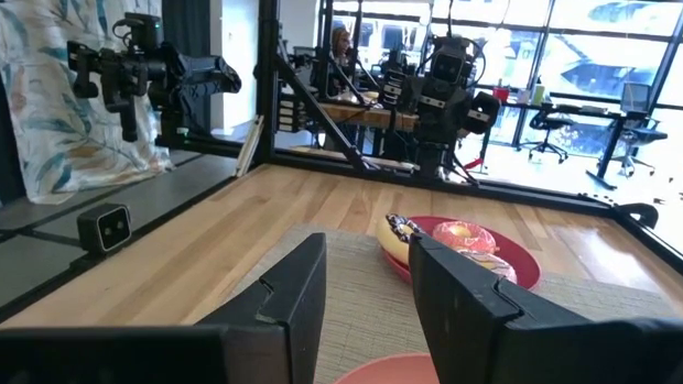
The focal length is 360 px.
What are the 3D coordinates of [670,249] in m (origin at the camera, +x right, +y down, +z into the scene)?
(0.502, 0.087, 0.541)

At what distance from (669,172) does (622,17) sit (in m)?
1.536

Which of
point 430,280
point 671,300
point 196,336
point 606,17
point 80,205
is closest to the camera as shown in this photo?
point 196,336

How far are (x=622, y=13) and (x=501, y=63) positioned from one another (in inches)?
42.51

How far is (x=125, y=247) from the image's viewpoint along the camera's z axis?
0.434m

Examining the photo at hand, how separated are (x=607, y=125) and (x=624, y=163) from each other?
0.396m

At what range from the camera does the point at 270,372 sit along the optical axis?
0.049 metres

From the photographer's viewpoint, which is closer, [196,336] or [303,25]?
[196,336]

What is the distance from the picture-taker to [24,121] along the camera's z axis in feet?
6.535

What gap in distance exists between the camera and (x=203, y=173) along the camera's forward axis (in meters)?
0.736

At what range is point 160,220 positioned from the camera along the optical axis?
0.506 m

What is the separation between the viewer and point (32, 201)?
6.892 feet

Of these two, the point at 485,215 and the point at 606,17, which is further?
the point at 606,17

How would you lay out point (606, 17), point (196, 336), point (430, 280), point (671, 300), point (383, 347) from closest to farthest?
point (196, 336), point (430, 280), point (383, 347), point (671, 300), point (606, 17)

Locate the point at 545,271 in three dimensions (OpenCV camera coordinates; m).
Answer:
(0.274, 0.106, 0.476)

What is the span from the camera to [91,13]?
217.8 centimetres

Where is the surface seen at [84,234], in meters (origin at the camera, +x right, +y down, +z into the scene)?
(-0.280, 0.047, 0.386)

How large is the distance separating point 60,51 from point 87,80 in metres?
1.974

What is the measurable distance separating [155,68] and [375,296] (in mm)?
664

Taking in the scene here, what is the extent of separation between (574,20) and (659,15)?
67.3 cm

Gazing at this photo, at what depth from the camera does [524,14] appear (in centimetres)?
347.8

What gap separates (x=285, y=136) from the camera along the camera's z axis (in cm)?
86.4
